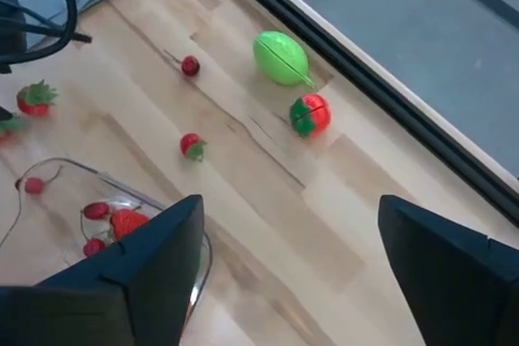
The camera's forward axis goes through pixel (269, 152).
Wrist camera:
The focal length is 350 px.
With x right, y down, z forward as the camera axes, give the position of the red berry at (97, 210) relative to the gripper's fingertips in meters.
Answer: [-0.184, 0.043, 0.251]
